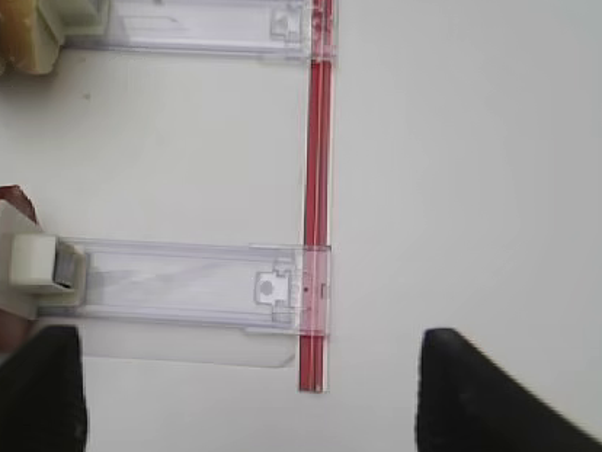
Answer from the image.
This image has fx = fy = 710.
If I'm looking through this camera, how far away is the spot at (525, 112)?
It's 33.2 centimeters away.
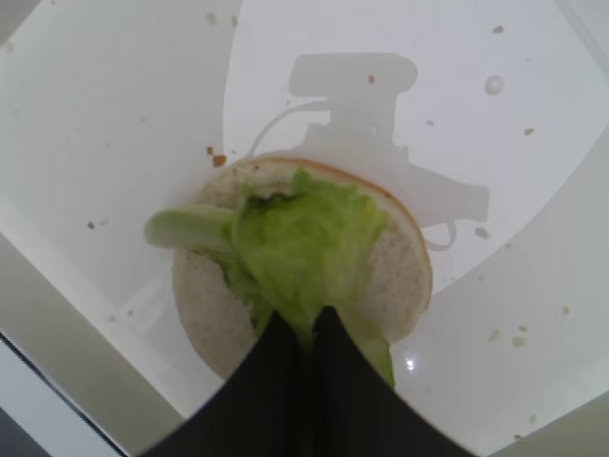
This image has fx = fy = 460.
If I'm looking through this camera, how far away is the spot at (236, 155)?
It's 16.2 centimeters away.
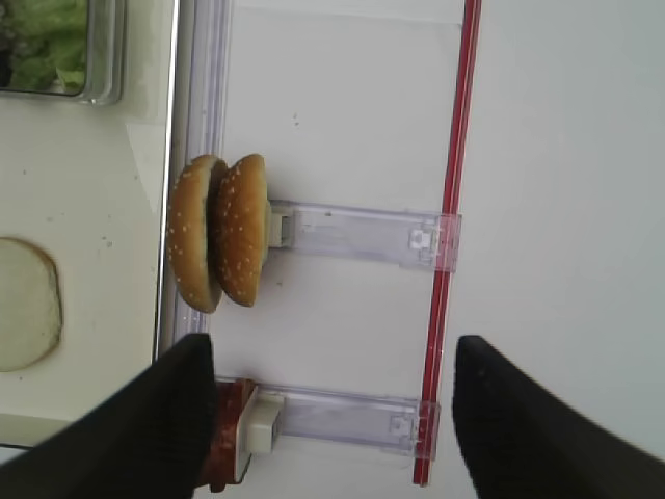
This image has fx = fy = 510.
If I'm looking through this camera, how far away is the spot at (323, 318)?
It's 34.9 centimeters away.
